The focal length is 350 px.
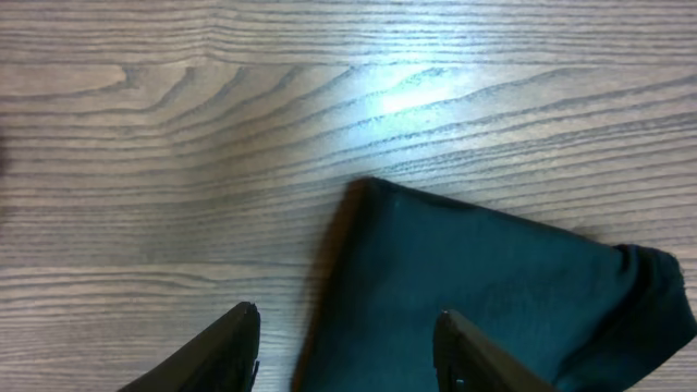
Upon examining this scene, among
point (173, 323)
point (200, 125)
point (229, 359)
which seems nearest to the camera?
point (229, 359)

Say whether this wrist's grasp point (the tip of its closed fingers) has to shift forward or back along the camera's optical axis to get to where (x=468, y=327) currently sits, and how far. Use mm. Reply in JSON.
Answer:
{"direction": "back", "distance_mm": 17}

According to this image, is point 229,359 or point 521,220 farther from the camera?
point 521,220

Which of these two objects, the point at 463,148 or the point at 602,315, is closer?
the point at 463,148

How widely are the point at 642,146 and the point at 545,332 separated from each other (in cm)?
14.2

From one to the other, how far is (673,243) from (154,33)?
0.366m

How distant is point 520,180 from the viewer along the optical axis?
0.231 metres

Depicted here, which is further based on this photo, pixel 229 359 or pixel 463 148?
pixel 463 148

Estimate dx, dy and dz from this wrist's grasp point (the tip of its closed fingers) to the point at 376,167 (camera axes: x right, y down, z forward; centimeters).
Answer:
(1.8, -5.2, 12.8)

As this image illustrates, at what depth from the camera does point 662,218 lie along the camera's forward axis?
9.55 inches

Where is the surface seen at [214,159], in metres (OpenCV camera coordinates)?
(-0.083, -0.023, 0.216)

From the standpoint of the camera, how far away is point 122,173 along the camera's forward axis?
0.703 ft

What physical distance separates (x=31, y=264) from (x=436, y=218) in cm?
25.9

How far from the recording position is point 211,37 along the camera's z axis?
7.94 inches

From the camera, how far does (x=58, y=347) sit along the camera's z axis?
0.235 metres

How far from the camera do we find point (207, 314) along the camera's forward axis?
9.34 inches

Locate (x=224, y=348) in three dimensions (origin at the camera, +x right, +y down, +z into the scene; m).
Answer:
(-0.025, 0.031, 0.071)

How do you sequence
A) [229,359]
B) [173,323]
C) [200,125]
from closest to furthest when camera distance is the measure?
1. [229,359]
2. [200,125]
3. [173,323]

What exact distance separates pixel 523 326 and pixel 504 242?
6.6 cm

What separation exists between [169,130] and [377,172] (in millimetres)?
129

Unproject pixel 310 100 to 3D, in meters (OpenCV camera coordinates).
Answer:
(-0.023, -0.058, 0.212)

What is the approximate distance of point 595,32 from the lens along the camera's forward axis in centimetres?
21.4

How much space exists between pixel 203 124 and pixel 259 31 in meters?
0.064

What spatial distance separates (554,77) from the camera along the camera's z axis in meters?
0.218

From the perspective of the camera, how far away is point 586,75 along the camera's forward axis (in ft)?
0.718

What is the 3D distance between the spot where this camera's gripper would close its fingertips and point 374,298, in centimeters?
14.9

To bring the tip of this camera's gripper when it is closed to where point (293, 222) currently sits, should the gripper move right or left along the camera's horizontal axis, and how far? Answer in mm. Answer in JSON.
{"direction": "left", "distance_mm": 35}
